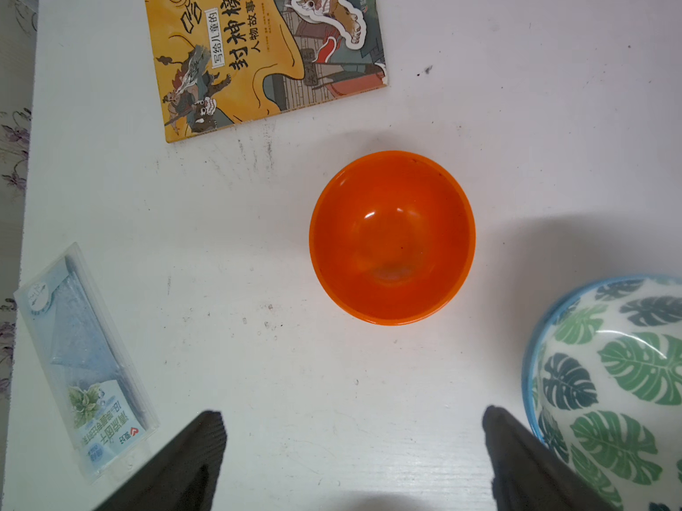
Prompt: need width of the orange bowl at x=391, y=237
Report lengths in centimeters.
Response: approx. 11.0 centimeters

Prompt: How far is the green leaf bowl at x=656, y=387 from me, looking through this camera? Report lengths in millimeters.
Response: approx. 190 millimeters

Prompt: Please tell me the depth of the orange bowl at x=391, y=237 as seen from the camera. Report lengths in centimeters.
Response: approx. 24.7 centimeters

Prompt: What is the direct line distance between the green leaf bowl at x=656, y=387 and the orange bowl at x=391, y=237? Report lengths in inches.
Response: approx. 7.7 inches

